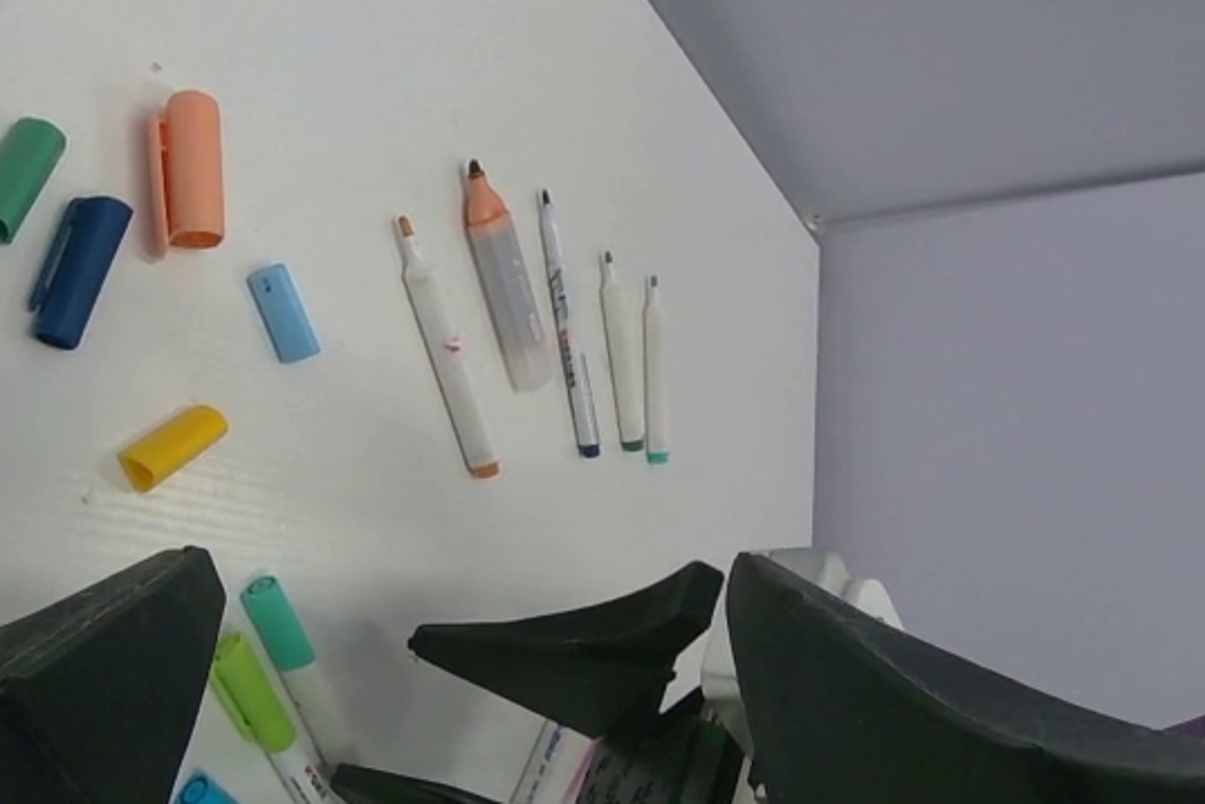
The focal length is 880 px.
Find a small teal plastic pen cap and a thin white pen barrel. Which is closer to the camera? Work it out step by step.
Small teal plastic pen cap: at (265, 598), depth ≈ 27.3 cm
Thin white pen barrel: at (438, 333), depth ≈ 34.7 cm
Comparison: 27.3 < 34.7
Closer: small teal plastic pen cap
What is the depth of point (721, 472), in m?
0.631
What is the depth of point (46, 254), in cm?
22.2
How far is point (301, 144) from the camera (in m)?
0.297
